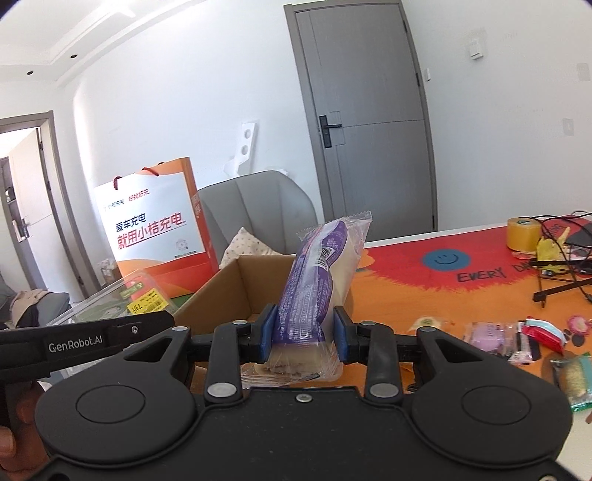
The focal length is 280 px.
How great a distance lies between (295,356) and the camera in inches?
4.49

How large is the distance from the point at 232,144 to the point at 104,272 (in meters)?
1.750

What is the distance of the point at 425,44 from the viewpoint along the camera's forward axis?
4.333ft

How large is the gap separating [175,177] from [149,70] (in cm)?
204.2

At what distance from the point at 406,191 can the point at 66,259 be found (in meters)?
3.217

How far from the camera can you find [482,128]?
1048 millimetres

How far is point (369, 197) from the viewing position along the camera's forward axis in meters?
1.969

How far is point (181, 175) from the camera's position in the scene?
0.459 m

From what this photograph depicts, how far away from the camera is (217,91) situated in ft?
5.695

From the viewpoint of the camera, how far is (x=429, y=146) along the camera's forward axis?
178.8cm

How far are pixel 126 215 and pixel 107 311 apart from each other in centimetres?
20.2

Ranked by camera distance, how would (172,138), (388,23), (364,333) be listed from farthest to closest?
(172,138) > (388,23) > (364,333)

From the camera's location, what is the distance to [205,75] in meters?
1.690

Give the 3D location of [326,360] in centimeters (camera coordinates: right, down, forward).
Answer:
(1.0, 5.1, 11.4)

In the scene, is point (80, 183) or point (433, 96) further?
point (80, 183)

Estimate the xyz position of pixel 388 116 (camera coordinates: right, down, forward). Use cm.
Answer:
(60.0, -89.8, 174.1)

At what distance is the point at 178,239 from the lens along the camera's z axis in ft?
1.616

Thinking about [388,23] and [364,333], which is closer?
[364,333]

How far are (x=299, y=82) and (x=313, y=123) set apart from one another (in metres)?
0.316

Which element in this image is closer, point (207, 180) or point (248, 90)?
point (248, 90)

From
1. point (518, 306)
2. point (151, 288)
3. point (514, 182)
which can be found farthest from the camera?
point (514, 182)

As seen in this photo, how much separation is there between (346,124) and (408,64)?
0.676 m

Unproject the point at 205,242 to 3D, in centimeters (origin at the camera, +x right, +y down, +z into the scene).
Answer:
(-19.6, -0.3, 53.1)
